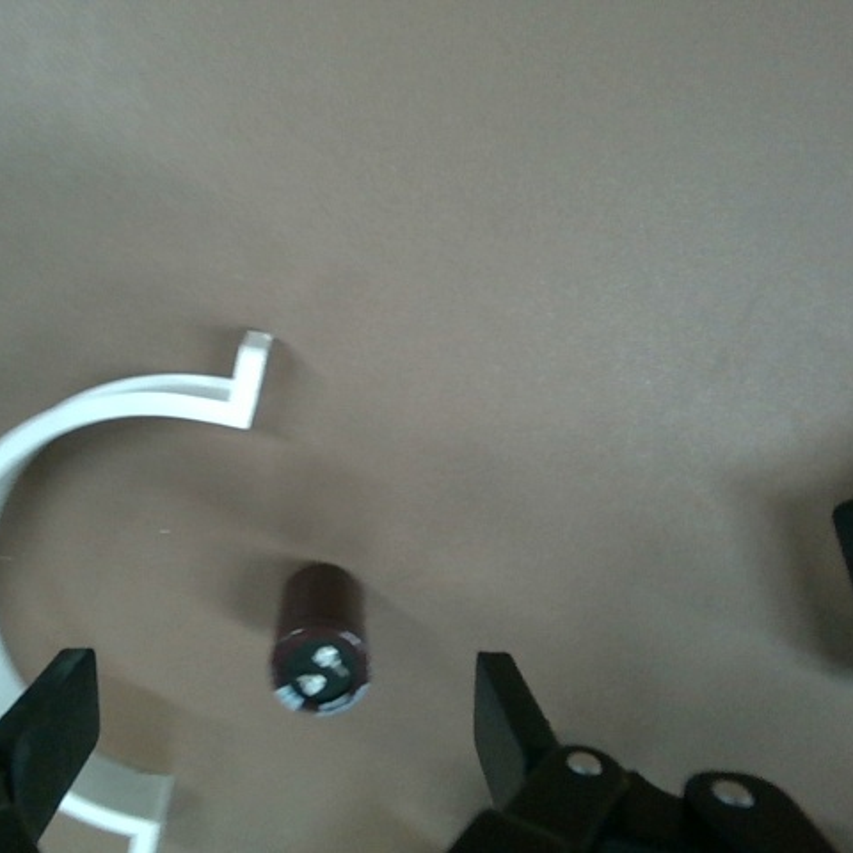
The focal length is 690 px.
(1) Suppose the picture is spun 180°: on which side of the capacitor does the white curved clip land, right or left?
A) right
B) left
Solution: A) right
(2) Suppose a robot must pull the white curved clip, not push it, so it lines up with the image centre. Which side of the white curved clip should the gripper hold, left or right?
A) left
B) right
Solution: B) right
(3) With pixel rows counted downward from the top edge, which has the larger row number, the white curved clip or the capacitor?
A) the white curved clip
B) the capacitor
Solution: A) the white curved clip
